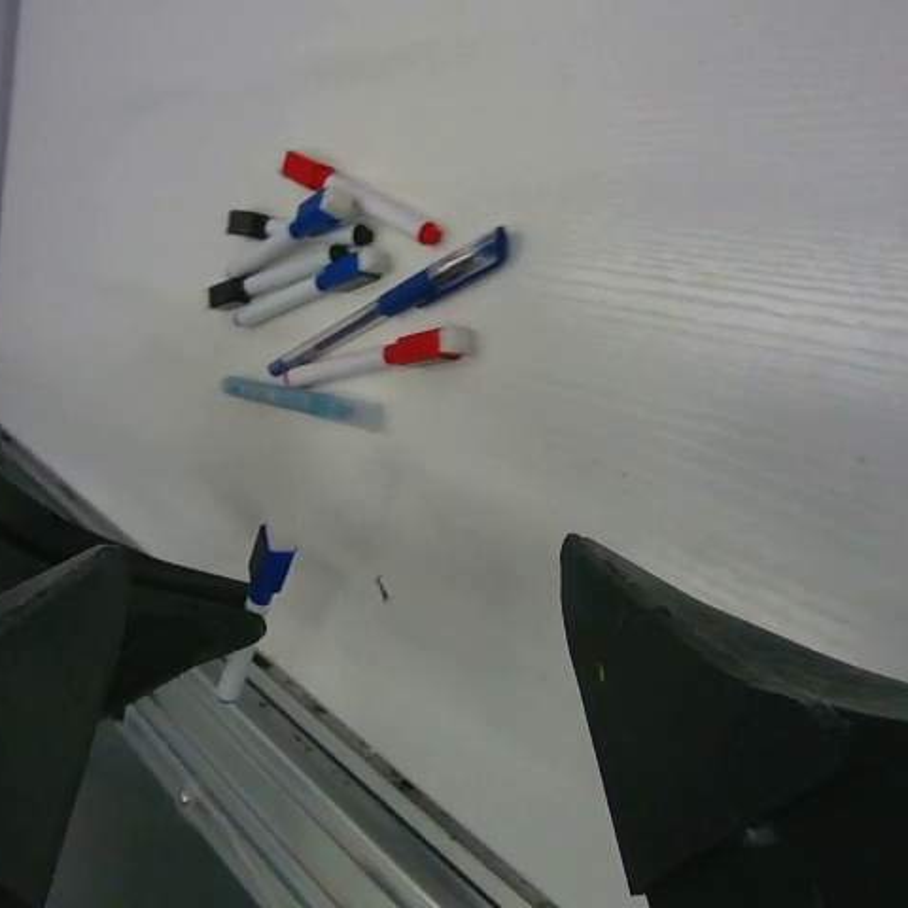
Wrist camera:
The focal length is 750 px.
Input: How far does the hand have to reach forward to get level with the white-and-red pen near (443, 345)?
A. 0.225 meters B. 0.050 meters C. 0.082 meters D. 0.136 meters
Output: D.
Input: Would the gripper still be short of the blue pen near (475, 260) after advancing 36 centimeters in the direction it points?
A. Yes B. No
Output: B.
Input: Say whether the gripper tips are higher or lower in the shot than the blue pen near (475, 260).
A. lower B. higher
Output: A.
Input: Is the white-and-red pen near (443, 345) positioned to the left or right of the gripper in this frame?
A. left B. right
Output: B.
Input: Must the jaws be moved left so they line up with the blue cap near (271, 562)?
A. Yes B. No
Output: A.
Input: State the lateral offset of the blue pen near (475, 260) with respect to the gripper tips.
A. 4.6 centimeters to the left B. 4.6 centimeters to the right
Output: B.
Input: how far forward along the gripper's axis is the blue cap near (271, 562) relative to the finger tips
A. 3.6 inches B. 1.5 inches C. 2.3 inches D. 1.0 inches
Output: C.
